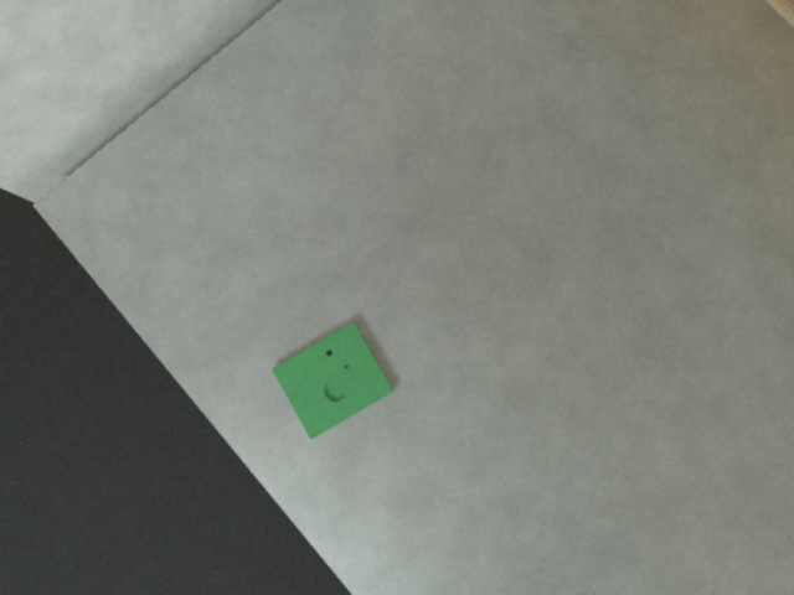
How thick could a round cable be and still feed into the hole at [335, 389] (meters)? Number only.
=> 0.031
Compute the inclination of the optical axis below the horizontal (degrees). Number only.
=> 83
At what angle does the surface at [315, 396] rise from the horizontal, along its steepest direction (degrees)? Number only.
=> 0
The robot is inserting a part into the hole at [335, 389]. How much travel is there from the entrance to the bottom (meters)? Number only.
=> 0.004
